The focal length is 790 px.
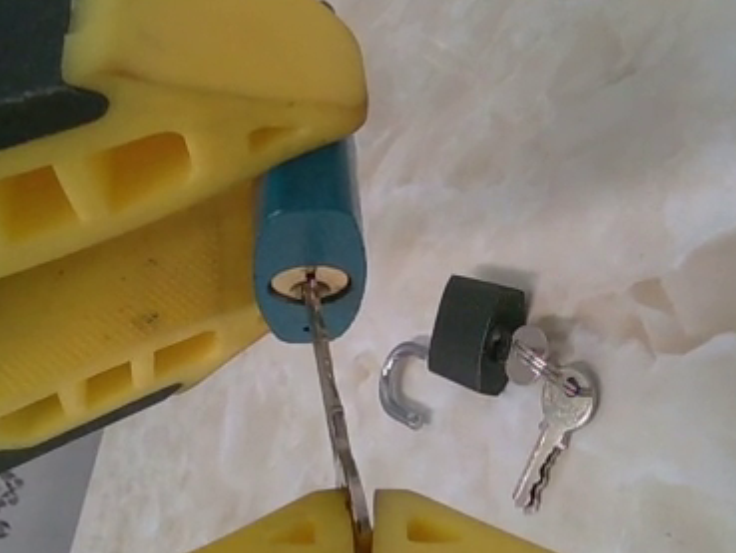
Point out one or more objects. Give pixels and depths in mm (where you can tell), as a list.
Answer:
- teal padlock (308, 230): 93 mm
- small black padlock (481, 334): 227 mm
- thin silver key (340, 410)

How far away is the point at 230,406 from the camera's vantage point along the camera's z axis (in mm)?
405

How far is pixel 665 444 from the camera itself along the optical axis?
0.181m

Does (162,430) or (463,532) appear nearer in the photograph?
(463,532)

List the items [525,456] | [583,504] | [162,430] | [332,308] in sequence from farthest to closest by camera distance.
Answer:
[162,430] > [525,456] > [583,504] > [332,308]

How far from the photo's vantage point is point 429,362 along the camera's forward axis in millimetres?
250

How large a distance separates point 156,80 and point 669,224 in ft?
0.517

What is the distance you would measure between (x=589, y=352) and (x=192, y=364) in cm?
11.9

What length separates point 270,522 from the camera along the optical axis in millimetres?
83

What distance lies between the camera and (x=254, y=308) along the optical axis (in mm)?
121

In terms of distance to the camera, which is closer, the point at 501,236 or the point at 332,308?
the point at 332,308

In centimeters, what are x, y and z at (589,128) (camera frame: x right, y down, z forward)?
(6.6, -4.4, 23.3)

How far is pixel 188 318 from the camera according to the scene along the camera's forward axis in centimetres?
11.7

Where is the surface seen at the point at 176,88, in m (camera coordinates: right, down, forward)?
(-0.018, -0.018, 0.074)

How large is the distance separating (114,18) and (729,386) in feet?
0.494

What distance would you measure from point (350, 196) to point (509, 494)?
14.9 centimetres

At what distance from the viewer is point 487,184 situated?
270 mm

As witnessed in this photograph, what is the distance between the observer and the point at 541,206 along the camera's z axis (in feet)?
0.793
